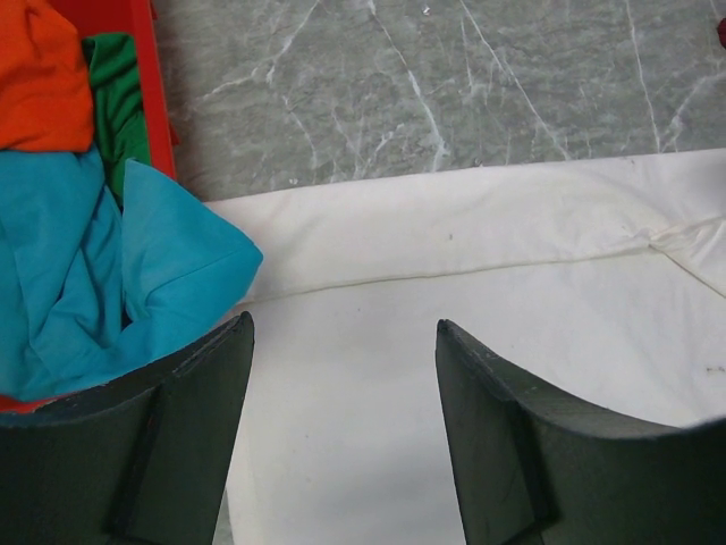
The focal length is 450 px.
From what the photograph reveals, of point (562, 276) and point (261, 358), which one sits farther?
point (562, 276)

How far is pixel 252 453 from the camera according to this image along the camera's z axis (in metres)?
0.329

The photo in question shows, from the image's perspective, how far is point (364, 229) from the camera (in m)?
0.390

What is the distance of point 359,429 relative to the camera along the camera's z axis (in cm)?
34.0

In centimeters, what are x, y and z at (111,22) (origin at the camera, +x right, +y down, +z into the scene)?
(-24.4, -24.8, 43.0)

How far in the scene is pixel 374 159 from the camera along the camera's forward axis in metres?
0.415

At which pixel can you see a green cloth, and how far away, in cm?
(119, 102), 37.0 cm

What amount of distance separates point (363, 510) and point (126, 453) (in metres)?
0.294

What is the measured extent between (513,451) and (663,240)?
43.3 centimetres

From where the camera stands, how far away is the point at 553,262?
0.396 metres

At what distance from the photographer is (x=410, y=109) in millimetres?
436

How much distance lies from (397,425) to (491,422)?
0.892ft

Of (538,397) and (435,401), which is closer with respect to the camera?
(538,397)

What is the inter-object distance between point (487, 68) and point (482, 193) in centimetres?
15.1

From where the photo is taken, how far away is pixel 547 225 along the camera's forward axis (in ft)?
1.332

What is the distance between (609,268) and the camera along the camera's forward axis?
0.400 metres

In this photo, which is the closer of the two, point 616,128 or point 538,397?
point 538,397

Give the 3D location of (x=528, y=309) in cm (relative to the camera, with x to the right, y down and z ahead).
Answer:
(14.4, 2.9, 38.2)
